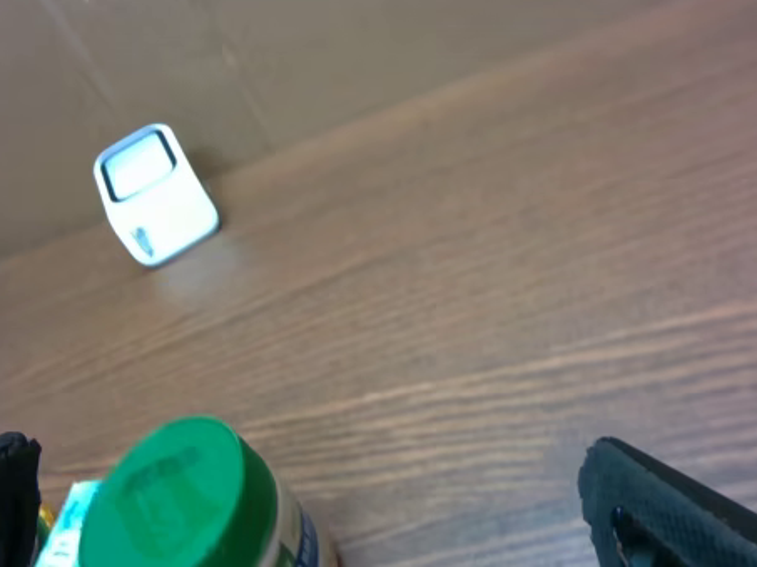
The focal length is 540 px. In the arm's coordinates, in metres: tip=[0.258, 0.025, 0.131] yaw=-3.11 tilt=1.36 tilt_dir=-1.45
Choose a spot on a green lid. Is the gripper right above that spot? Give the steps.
Green lid: at (182, 514)
Spot straight below the gripper: below the image
Gap right in the image ≈ -0.078 m
Gap up in the image ≈ 0.035 m
Image right, in the arm's axes = (cos(yaw), sin(yaw)) = (cos(-3.11), sin(-3.11)) = (-1.000, -0.032)
Image up, in the arm's axes = (-sin(yaw), cos(yaw)) = (0.032, -1.000)
Move = gap right × image right + gap up × image up = -0.078 × (-1.000, -0.032) + 0.035 × (0.032, -1.000) = (0.079, -0.033) m
New position = tip + move = (0.258, 0.025) + (0.079, -0.033) = (0.337, -0.008) m
Length of the move = √(0.079² + (-0.033)²) = 0.086 m
Lined up (within 0.02 m)? 0.086 ≥ 0.02, so no
